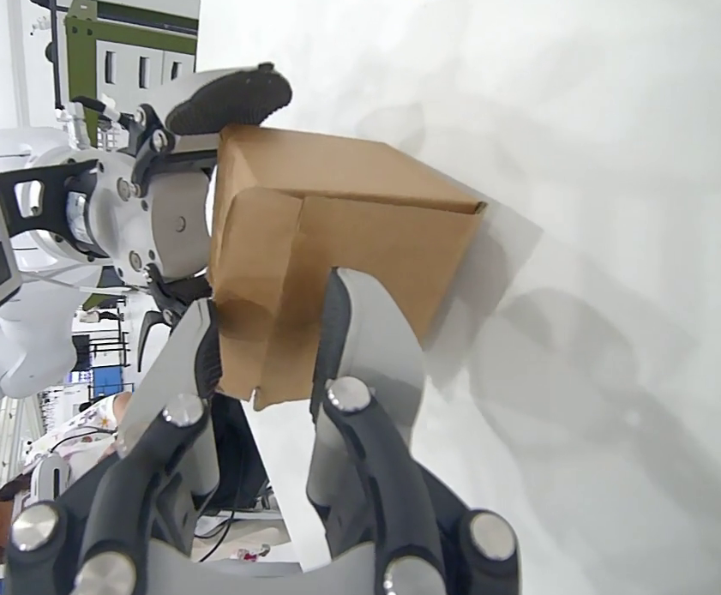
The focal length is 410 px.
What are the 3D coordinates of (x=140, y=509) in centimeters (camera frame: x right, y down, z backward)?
(-3.7, 3.6, -6.2)

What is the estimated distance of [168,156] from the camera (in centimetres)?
16.6

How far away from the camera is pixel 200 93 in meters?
0.138

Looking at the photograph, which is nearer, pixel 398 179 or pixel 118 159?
pixel 398 179

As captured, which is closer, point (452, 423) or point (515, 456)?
point (515, 456)

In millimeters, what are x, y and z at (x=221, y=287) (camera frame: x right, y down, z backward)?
(-45, -4, -127)

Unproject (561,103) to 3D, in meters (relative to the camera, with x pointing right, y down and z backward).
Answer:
(0.062, -0.061, -0.137)

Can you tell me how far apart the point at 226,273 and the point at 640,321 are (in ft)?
0.393

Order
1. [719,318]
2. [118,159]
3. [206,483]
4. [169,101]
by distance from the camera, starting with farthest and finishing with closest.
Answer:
1. [118,159]
2. [169,101]
3. [719,318]
4. [206,483]

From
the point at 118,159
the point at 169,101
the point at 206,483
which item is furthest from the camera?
the point at 118,159

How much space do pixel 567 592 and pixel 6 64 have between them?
7.145 m

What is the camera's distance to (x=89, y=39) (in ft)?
2.038

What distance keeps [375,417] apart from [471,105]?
133 mm

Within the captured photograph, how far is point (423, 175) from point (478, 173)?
0.021m

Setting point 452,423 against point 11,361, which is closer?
point 452,423

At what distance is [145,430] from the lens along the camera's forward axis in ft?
0.248

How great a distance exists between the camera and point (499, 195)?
6.24 inches

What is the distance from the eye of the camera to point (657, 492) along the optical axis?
12.1 centimetres

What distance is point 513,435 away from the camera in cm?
16.0

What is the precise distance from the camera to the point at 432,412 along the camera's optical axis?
7.70 inches

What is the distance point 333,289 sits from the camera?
0.113 metres

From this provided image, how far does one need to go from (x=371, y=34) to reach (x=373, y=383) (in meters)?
0.193

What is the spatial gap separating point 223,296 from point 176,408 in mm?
54
